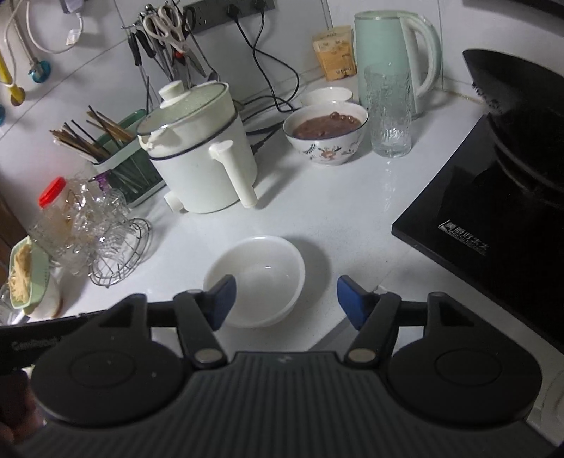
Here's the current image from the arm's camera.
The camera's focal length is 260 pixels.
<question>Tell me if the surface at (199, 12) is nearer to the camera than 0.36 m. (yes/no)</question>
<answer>No</answer>
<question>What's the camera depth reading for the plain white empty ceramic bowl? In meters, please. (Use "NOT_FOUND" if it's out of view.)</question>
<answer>0.33 m</answer>
